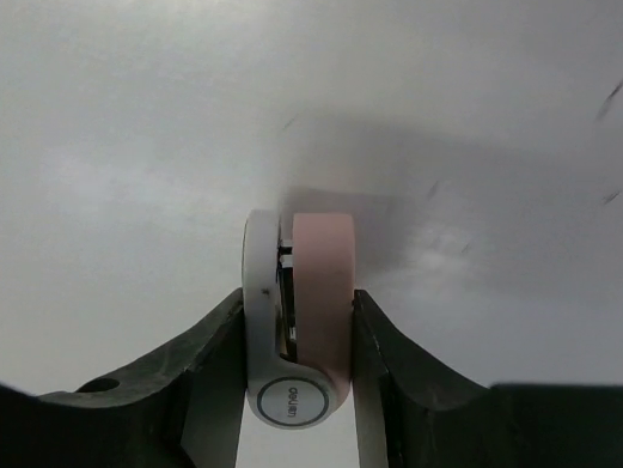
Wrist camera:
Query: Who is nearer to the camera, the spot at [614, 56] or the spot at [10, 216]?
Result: the spot at [614, 56]
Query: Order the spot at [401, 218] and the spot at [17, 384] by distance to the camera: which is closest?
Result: the spot at [401, 218]
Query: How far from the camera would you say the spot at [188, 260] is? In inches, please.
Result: 6 inches
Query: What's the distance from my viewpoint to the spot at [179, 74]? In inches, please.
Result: 5 inches
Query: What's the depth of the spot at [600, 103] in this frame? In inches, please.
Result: 5 inches
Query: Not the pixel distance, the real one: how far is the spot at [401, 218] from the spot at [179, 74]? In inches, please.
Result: 3 inches
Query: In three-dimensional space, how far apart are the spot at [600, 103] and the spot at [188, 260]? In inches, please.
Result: 5 inches
